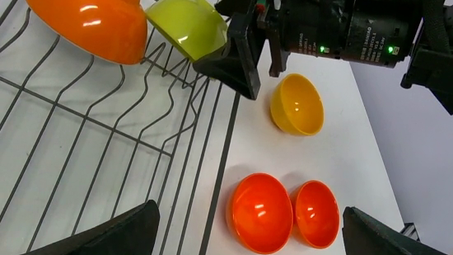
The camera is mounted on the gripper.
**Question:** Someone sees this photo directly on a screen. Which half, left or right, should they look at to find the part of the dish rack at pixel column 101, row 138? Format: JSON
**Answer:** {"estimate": "left"}

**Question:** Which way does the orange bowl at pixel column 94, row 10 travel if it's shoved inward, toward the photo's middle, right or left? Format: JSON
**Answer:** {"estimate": "right"}

